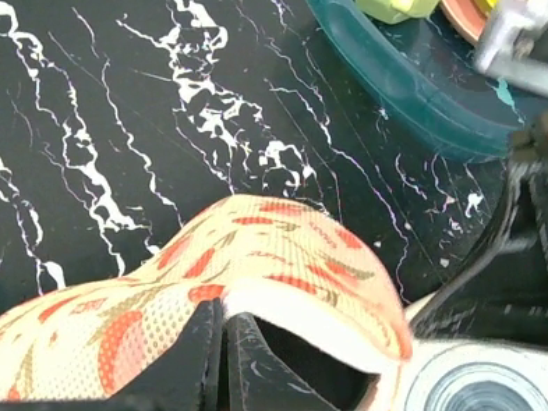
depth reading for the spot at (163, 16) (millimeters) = 450
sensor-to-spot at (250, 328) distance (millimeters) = 126
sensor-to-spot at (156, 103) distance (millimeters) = 420
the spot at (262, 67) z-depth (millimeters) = 440
